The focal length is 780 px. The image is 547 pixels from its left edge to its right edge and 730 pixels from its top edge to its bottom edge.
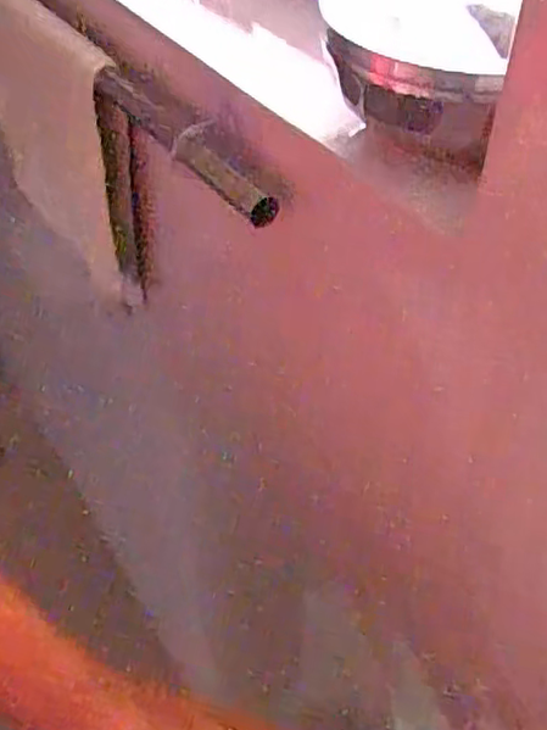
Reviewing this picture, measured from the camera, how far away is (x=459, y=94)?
0.31 m

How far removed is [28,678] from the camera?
387 mm

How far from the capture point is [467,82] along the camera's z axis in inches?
11.88

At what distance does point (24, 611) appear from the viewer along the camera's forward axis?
0.39m

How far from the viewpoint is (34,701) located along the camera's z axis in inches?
15.18

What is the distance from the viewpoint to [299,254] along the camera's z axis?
21.44 inches

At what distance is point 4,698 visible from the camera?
384 mm

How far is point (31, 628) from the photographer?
390mm

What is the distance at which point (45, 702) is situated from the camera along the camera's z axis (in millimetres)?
385

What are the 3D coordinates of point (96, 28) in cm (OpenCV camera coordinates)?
(-12.2, -23.3, 52.7)
